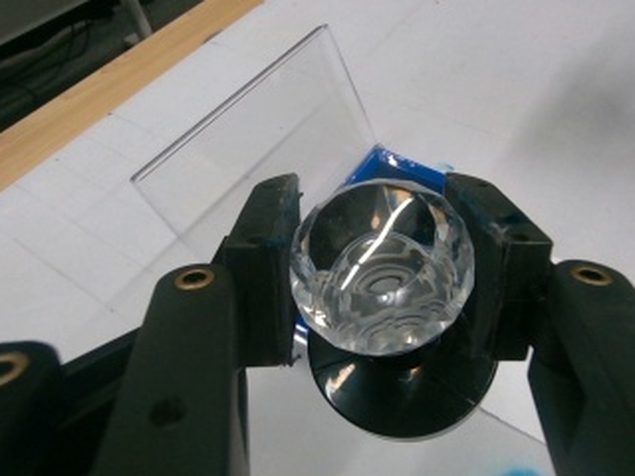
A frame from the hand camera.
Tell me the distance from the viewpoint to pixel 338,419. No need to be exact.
Estimated at 8 in.
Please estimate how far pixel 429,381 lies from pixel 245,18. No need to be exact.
The distance is about 17 in.
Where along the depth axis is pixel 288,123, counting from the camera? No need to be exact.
It's roughly 9 in from the lens.
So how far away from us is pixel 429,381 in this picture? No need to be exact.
It's 4 in away.
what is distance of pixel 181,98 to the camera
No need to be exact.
About 15 in.
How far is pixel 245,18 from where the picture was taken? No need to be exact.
17 in, roughly.
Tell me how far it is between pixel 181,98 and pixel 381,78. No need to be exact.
Just about 7 in.
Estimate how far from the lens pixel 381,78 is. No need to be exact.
Maybe 14 in.
